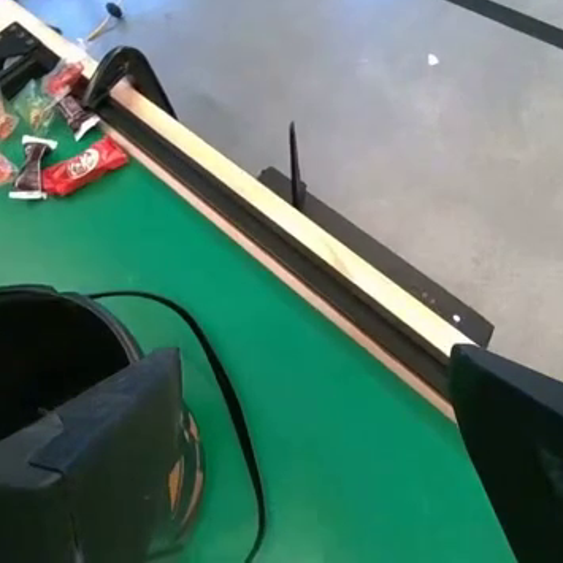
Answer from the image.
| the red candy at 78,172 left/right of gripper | left |
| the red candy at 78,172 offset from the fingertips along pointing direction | 38 cm |
